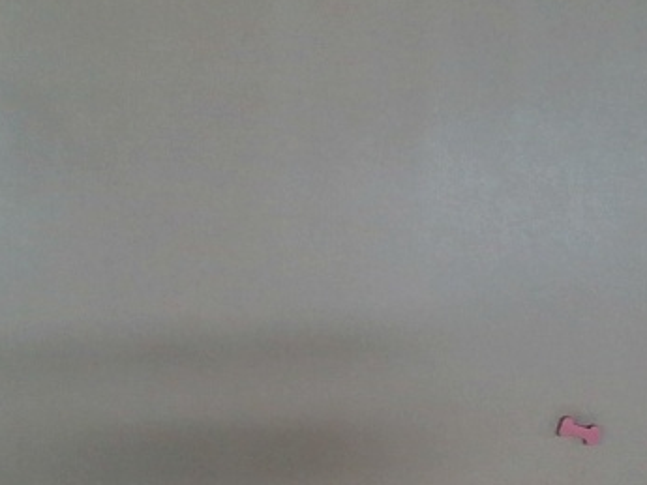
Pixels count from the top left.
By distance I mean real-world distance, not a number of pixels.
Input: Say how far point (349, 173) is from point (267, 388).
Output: Somewhere around 0.190m.
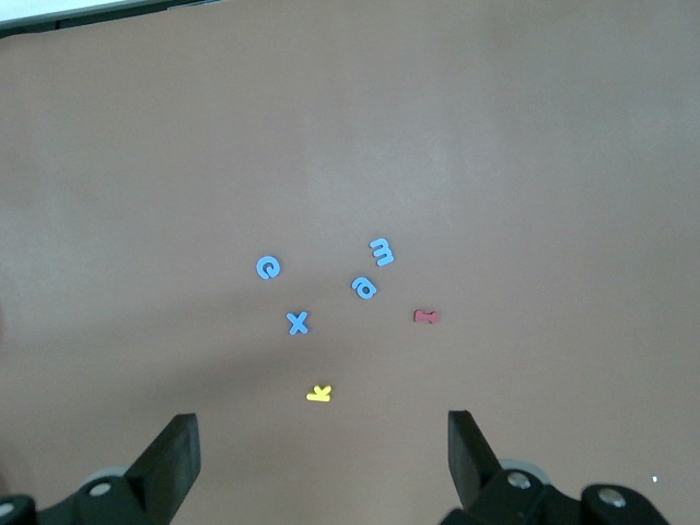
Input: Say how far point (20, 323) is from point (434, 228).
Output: Somewhere around 0.599m.
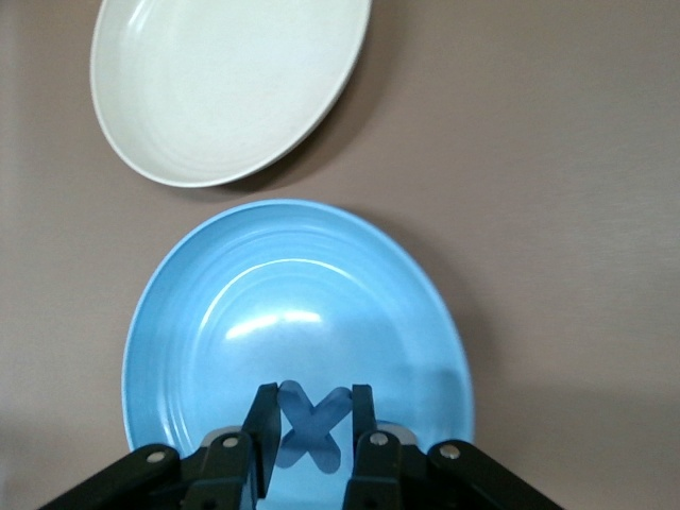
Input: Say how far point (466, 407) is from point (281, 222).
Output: Somewhere around 0.131m.
